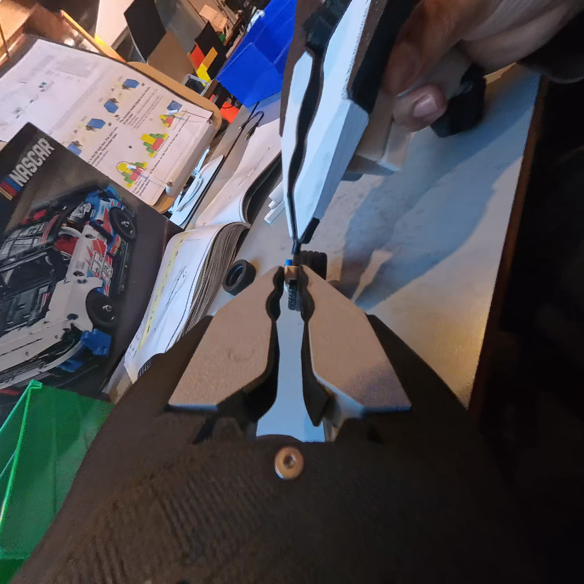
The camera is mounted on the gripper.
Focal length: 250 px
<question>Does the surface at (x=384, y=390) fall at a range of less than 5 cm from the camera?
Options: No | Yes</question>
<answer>No</answer>
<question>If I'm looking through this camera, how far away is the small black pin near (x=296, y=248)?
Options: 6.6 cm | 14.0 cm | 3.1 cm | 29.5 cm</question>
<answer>14.0 cm</answer>
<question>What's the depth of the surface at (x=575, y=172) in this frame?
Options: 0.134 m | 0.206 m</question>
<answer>0.206 m</answer>
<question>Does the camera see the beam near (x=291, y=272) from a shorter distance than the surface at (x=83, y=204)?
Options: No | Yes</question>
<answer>Yes</answer>
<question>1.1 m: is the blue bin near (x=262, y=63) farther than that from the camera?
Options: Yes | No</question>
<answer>No</answer>
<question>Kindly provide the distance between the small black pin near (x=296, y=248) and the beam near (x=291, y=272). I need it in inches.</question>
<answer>0.6 in</answer>
